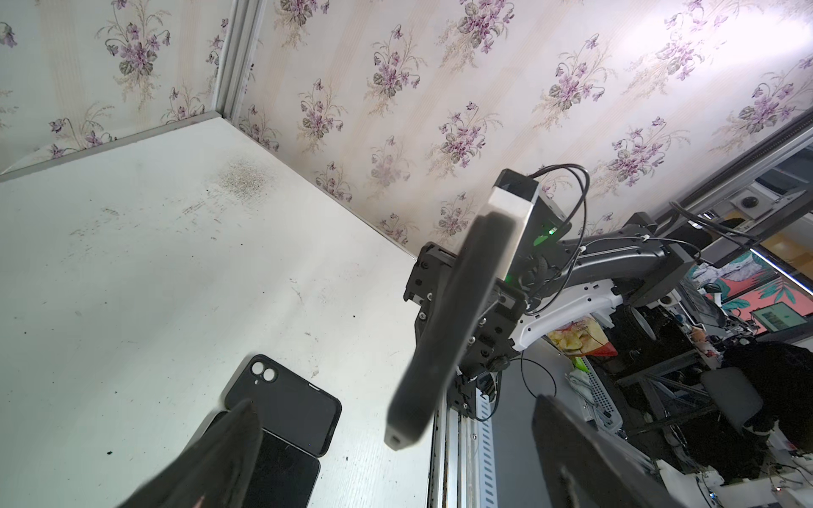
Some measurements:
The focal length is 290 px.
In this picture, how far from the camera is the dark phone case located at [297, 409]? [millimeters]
~400 millimeters.
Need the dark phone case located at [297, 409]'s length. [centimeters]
~15.0 centimeters.
